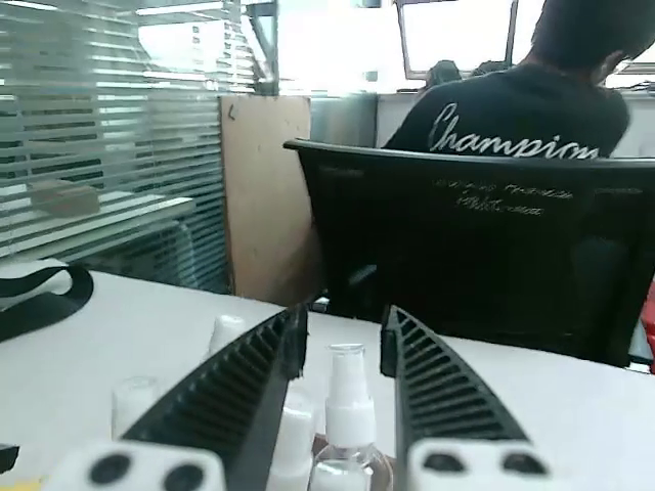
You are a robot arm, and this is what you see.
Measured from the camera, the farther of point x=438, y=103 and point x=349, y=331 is point x=438, y=103.
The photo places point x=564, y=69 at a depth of 27.6 inches.
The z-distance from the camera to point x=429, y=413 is 3.4 inches.
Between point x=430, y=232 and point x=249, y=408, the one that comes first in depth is point x=249, y=408.
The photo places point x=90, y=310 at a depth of 25.9 inches.
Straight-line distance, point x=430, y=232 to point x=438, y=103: 9.2 inches.
